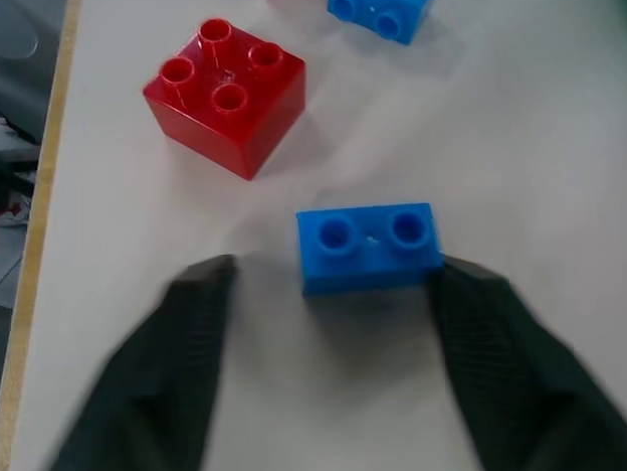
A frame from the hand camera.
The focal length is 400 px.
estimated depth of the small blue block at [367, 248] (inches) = 3.7
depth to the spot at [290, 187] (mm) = 120
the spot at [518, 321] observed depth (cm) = 6.8
